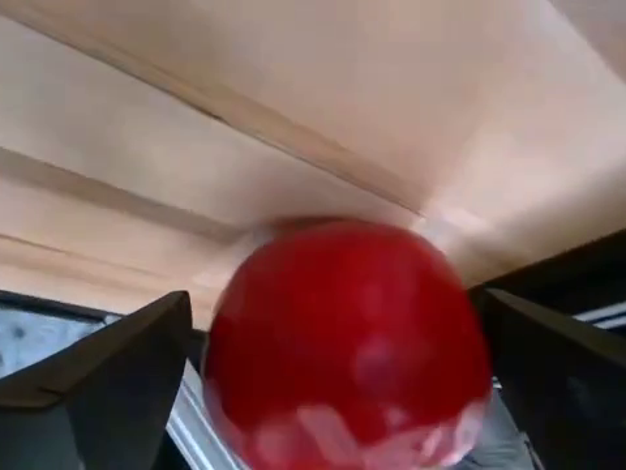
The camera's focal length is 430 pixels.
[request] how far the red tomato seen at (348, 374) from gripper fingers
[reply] Close to 0.030 m.
